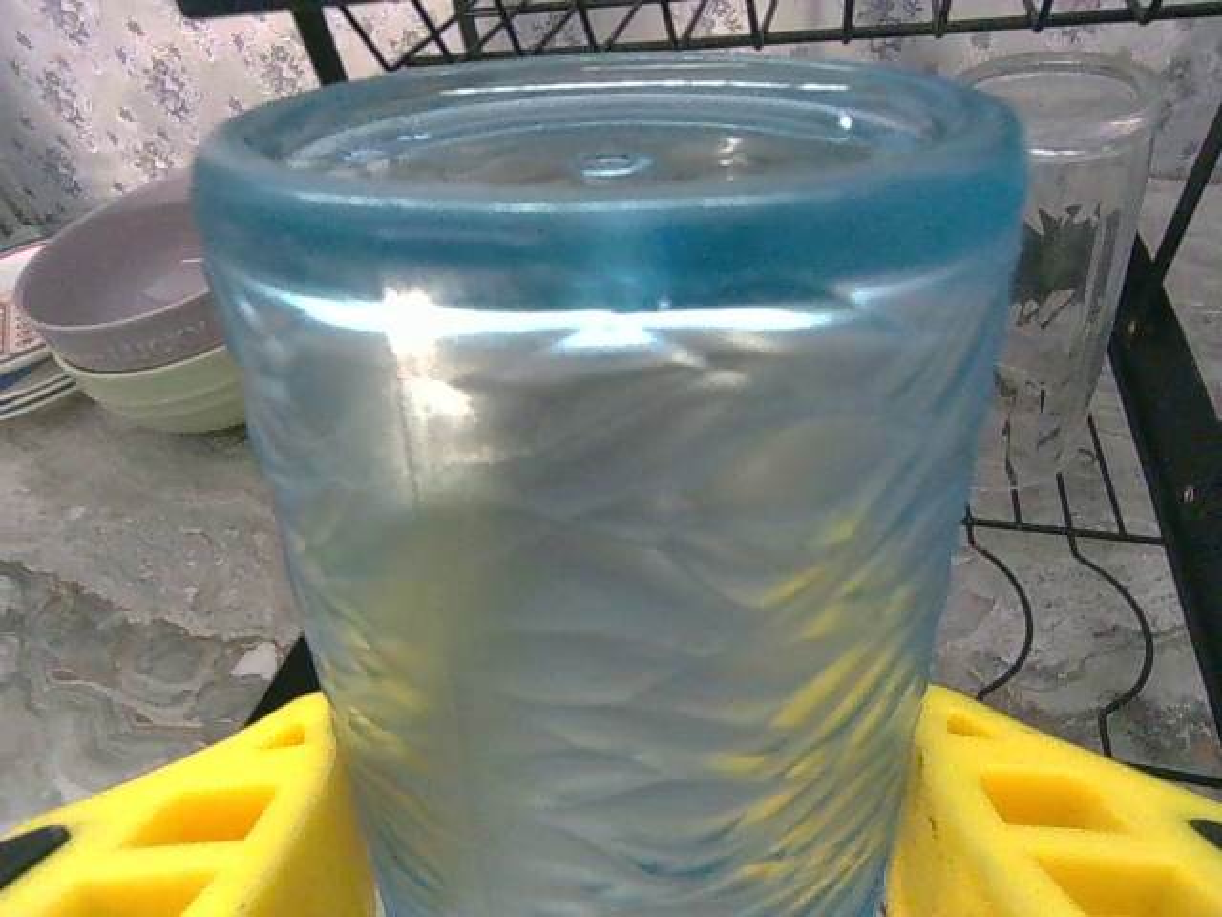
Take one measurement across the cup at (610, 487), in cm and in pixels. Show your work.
Real span ≈ 6.4 cm
Edges: (272, 487), (969, 487)
Span in pixels = 969 − 272 = 697 px
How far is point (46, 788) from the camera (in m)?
0.297
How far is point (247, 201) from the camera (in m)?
0.061
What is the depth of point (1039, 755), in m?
0.073
